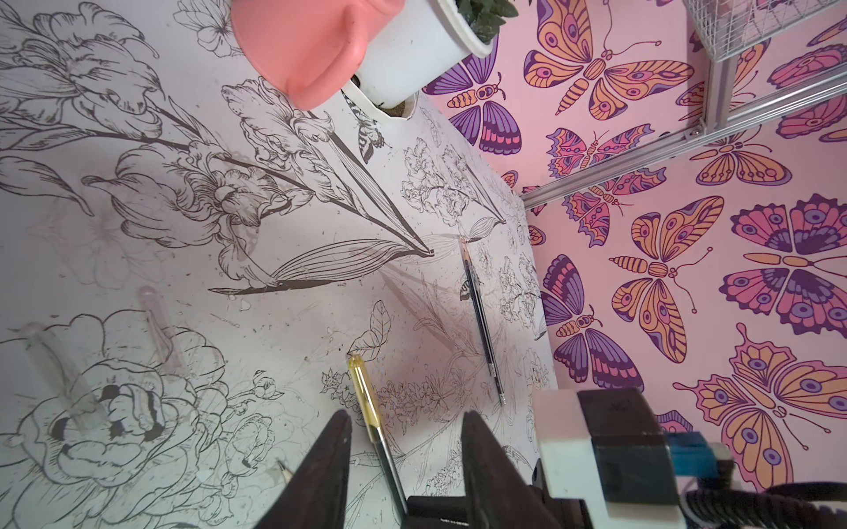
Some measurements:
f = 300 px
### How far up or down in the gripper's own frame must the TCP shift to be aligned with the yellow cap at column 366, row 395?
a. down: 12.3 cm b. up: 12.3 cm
a

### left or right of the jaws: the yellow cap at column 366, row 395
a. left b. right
a

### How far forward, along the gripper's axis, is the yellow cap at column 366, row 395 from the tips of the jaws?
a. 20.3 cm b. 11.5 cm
b

